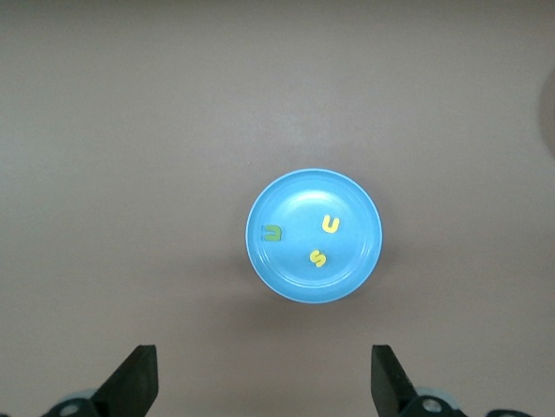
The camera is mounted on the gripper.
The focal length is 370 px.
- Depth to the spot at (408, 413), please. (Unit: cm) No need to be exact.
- Depth: 10 cm.
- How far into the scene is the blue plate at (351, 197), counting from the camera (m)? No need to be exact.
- Close to 0.53 m.
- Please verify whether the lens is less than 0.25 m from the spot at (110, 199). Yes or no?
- no
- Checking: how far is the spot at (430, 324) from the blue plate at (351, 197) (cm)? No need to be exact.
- Around 23 cm.
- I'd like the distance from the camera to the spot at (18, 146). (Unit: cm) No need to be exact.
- 57 cm or so.
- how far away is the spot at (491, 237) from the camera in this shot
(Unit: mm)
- About 536 mm from the camera.
